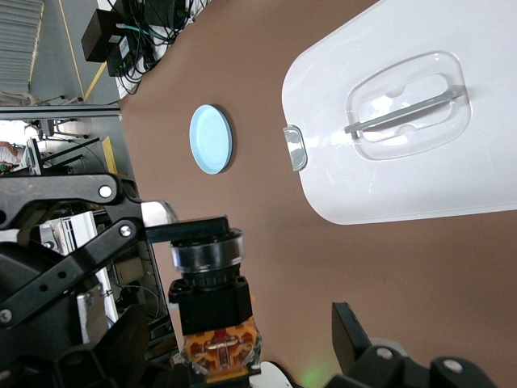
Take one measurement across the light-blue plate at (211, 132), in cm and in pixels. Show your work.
Real span ≈ 18.2 cm
Opposite edges: (211, 106), (211, 174)
Span in the image = 174 - 106 = 68 px
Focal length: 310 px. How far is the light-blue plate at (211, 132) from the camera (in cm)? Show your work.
Distance from the camera = focal length * real span / span in the image = 310 * 18.2 / 68 = 83.0 cm
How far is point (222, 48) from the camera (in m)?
0.756
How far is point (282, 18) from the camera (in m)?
0.610
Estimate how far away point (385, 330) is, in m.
0.570
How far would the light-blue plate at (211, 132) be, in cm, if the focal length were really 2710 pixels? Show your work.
Distance from the camera = focal length * real span / span in the image = 2710 * 18.2 / 68 = 725.3 cm
